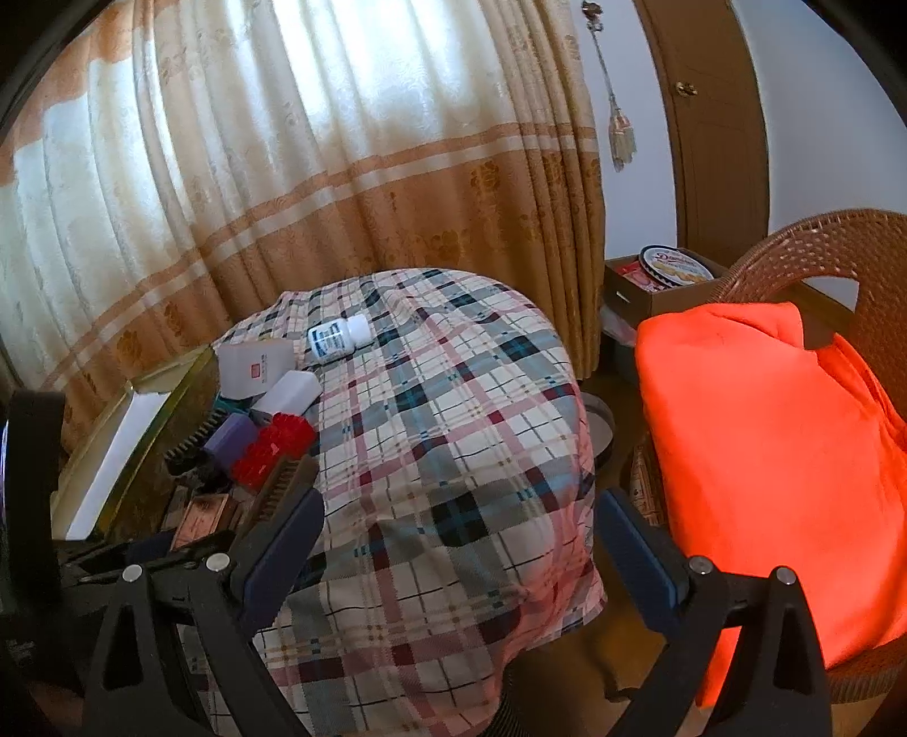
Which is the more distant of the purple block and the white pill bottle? The white pill bottle is further.
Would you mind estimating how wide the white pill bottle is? Roughly 1.3 inches.
